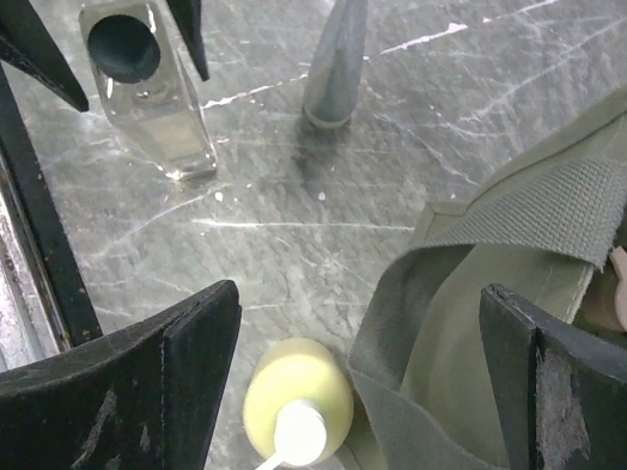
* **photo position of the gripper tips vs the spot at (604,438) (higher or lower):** Higher.
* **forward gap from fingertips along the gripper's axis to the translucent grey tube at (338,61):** 19.1 centimetres.
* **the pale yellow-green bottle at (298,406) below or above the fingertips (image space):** Below.
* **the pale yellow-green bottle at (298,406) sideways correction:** Left by 4.6 centimetres.
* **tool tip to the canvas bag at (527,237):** 6.3 centimetres.
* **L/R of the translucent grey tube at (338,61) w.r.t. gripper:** Left.
